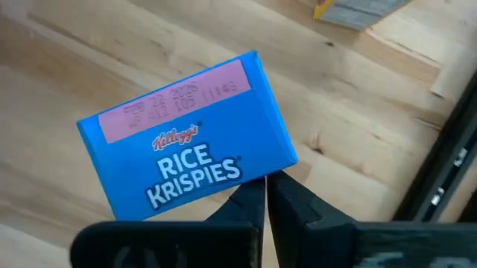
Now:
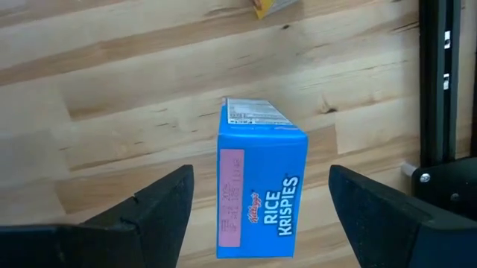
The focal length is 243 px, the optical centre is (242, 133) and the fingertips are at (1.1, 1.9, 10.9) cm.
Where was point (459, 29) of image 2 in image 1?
[473, 159]
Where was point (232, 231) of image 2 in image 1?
[130, 124]
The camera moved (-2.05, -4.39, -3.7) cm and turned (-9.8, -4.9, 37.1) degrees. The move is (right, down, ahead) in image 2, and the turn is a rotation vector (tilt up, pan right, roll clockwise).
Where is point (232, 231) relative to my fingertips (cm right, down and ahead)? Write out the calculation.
In image 1: (130, 124)
Lens distortion: small
Corrected for the turn = (130, 124) rotated by (9.8, 4.9, -37.1) degrees = (157, 147)
Disparity in y = 147 - 231 = -84 px
Pixels from centre = 147 - 133 = 14 px
Depth = (focal length * move down - pixels from centre * move ahead) / disparity = (243 * (-4.39) - 14 * (-3.7)) / (-84) = (-1066.77 - (-51.8)) / (-84) = -1014.97 / (-84) = 12.1 cm
Right of the camera = (x - centre x) * depth / focal length = (232 - 242) * 12.1 / 243 = -0.5 cm
Down from the camera = (y - centre y) * depth / focal length = (231 - 133) * 12.1 / 243 = 4.9 cm
Offset = (right, down, depth) - fingertips = (-0.5, 4.9, 12.1) - (1.1, 1.9, 10.9) = (-1.6, 3.0, 1.2) cm
Would the fingertips close on that exact spot? no
